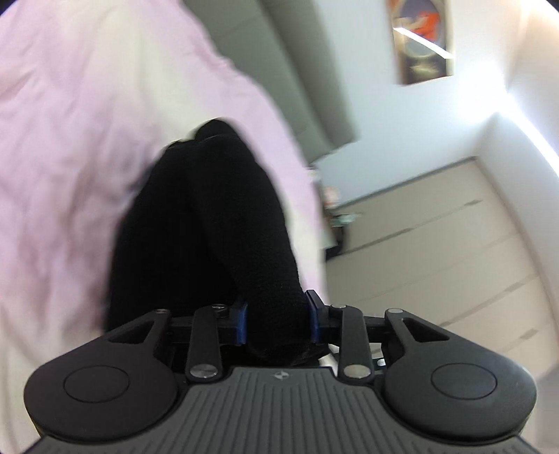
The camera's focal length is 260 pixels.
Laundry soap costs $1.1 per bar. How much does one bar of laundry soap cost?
$1.1

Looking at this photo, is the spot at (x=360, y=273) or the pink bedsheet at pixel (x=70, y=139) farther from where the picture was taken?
spot at (x=360, y=273)

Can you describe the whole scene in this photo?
A black gripper is holding a piece of dark fabric over a pale pink patterned cover that looks like bedding. The view is tilted, and the background is blurry, with light walls and a colourful picture near the top right.

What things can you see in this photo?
Black gripper, dark fabric, pink patterned cover, blurry wall picture

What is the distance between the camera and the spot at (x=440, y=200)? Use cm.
178.5

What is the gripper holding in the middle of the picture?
A piece of dark fabric

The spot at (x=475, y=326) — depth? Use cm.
127.0

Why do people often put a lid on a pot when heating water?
A lid keeps the heat in, so the water boils faster.

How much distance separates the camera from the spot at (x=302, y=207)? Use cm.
96.3

